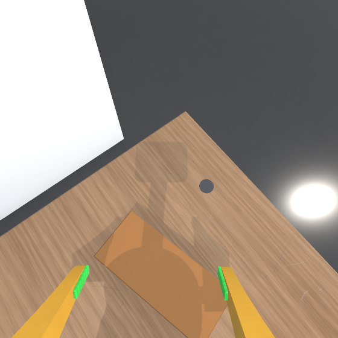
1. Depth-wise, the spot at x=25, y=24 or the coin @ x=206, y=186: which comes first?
the coin @ x=206, y=186
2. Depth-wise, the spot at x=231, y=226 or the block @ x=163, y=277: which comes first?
the block @ x=163, y=277
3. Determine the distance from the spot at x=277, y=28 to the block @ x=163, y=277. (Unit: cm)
161.8 cm
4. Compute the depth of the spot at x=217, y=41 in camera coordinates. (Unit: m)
1.320 m
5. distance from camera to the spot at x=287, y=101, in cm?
120.3 cm
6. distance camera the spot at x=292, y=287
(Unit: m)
0.309 m
